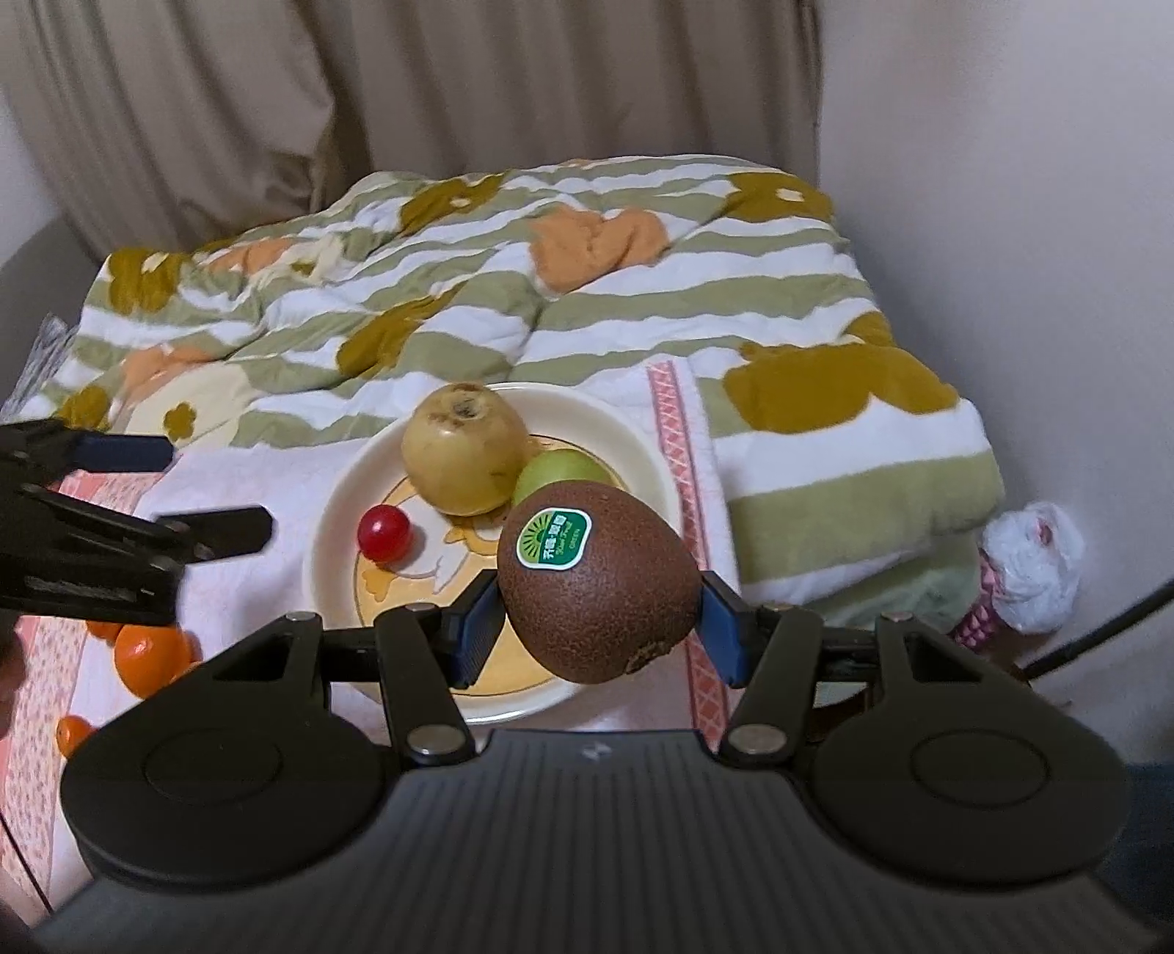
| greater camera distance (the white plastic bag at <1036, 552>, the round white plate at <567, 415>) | The white plastic bag. |
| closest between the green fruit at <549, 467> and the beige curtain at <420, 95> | The green fruit. |
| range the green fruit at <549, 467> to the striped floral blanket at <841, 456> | 28 centimetres. |
